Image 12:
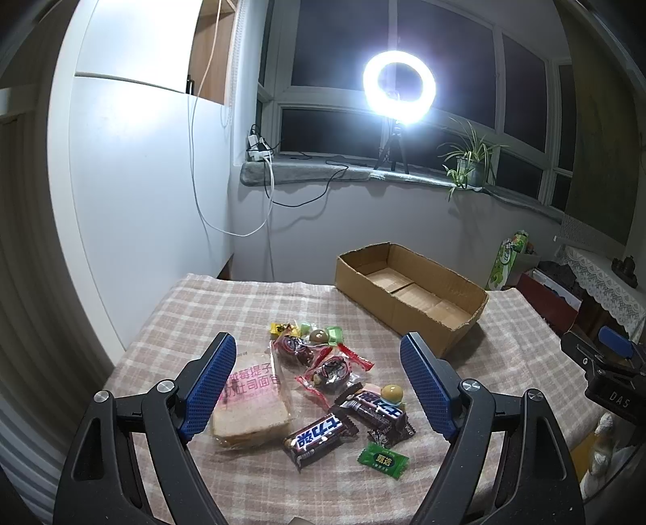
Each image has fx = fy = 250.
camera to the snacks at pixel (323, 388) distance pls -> Approximately 26.4 cm.
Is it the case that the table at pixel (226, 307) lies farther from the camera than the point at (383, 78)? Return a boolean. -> False
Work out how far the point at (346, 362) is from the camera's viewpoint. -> Approximately 28.3 cm.
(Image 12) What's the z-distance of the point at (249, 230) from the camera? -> Approximately 84.3 cm.
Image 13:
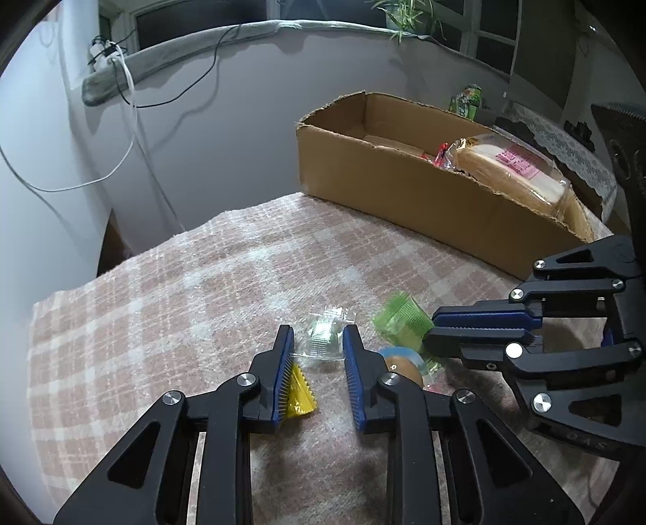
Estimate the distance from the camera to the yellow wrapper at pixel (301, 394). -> Approximately 10.3 cm.
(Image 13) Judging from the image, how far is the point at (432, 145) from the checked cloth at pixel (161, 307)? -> Approximately 31.9 cm.
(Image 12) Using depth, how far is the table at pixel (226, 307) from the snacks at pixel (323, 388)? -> Approximately 22.3 cm.
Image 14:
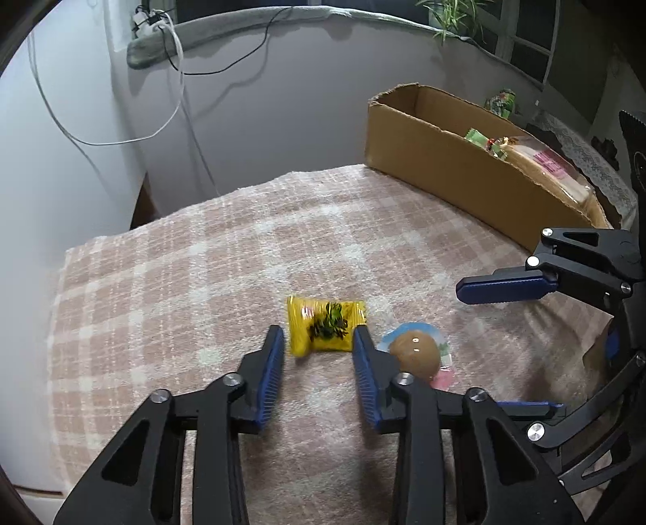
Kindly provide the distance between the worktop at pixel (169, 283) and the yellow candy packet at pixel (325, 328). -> Approximately 10.1 cm.
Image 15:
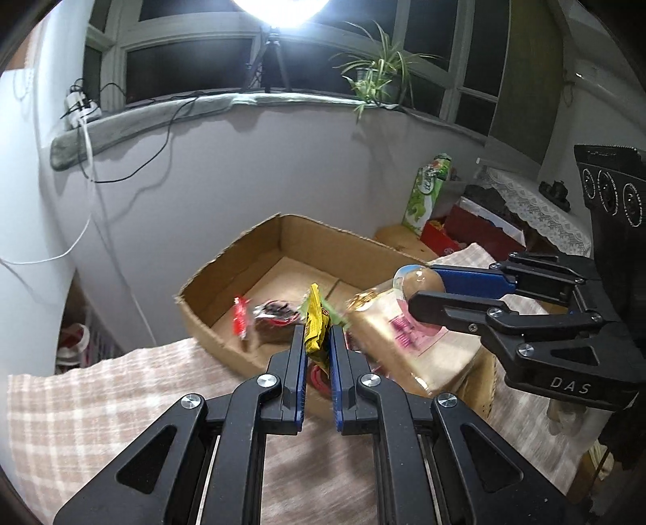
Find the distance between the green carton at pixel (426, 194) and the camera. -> Approximately 80.9 cm.
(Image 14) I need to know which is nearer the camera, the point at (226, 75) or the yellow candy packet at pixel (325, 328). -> The yellow candy packet at pixel (325, 328).
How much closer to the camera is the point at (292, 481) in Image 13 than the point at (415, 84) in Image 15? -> 125.7 cm.
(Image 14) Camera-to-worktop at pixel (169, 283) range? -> Approximately 13.7 cm.
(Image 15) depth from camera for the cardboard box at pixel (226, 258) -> Approximately 22.5 cm.
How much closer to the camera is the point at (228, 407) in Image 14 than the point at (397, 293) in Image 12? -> 40.4 cm.
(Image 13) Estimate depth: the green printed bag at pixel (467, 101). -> Approximately 60.6 cm.
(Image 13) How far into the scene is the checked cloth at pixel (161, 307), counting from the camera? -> Approximately 13.5 cm.
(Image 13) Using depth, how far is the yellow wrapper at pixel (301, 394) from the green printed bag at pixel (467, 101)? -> Approximately 97.0 cm.
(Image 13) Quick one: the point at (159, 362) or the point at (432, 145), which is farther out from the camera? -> The point at (432, 145).
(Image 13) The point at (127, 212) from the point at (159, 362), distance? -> Approximately 54.5 cm.
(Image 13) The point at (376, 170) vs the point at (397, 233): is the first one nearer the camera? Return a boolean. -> True
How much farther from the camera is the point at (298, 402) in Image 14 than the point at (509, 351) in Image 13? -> 2.9 cm.
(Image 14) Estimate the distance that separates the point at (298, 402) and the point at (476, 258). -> Approximately 15.1 cm.
